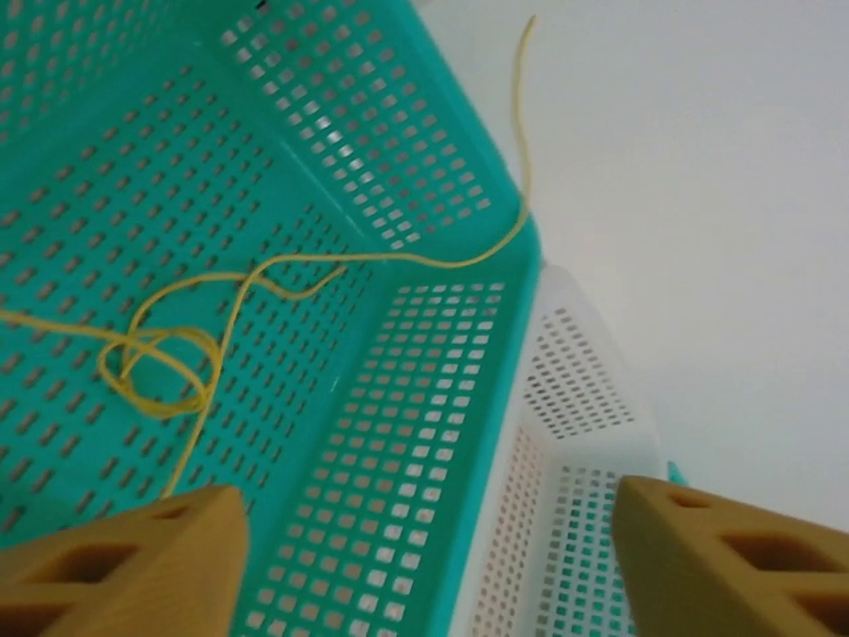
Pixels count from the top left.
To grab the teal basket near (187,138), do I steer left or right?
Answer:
Left!
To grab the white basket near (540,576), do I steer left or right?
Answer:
Right!
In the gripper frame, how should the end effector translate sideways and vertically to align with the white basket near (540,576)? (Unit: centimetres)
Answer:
It's 10.3 cm right and 32.9 cm down.
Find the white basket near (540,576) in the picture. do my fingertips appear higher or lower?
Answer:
In the picture, the fingertips appear higher than the white basket near (540,576).
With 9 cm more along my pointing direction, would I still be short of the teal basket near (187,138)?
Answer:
Yes
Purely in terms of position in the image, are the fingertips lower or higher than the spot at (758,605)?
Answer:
In the image, the fingertips appear higher than the spot at (758,605).
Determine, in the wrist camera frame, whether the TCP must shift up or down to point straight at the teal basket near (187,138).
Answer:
Nudge it up.
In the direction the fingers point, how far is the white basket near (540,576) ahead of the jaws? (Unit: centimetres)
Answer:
23.4 cm forward.
